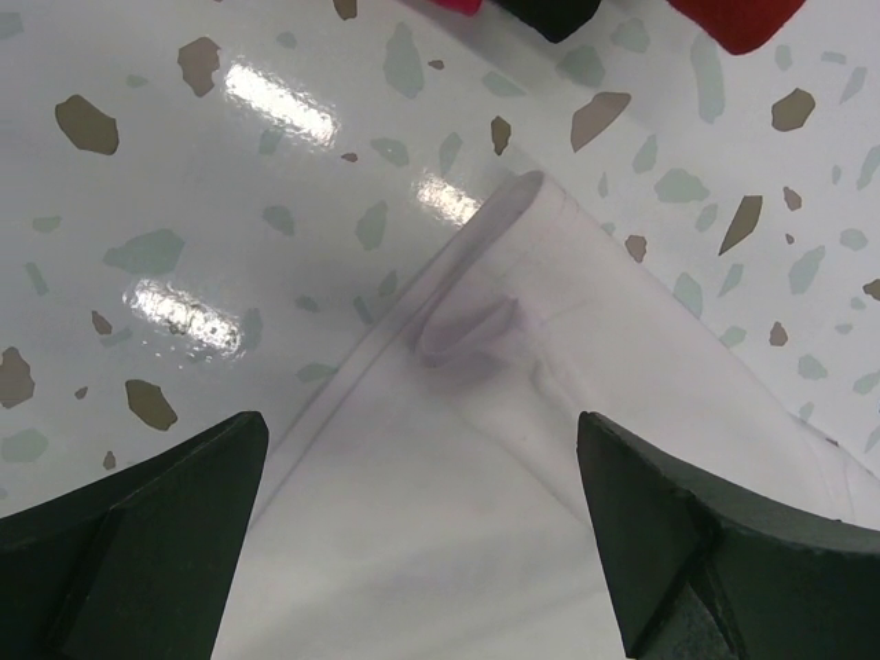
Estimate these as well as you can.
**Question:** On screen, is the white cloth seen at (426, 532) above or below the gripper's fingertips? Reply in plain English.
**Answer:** The white cloth seen at (426, 532) appears below the gripper's fingertips in the picture.

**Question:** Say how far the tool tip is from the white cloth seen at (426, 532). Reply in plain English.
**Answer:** Straight-line range from the fingertips to the white cloth seen at (426, 532): 89 mm.

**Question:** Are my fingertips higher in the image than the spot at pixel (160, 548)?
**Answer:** Yes.

